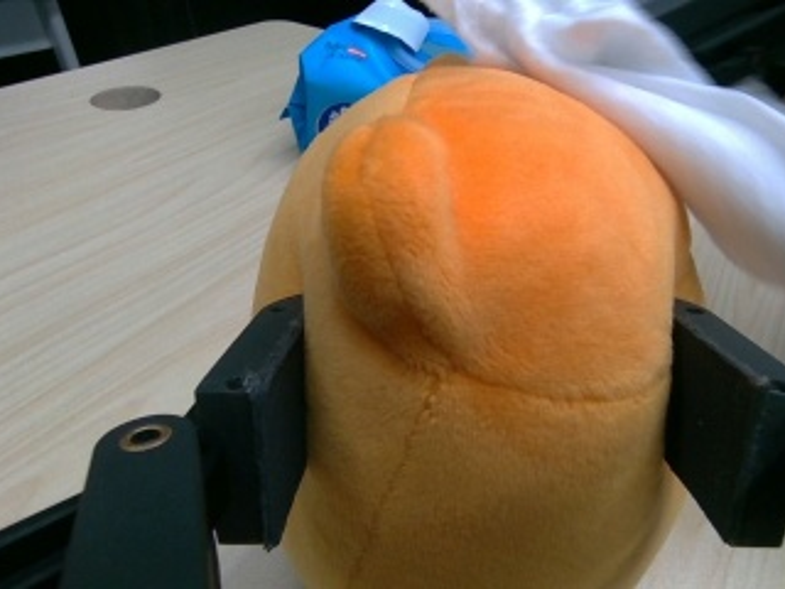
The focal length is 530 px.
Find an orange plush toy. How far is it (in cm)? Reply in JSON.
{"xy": [477, 244], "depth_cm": 7.0}
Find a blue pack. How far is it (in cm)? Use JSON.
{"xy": [383, 42], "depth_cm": 32.2}
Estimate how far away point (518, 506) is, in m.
0.073
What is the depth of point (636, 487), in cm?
8.1
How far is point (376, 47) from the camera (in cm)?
31.8
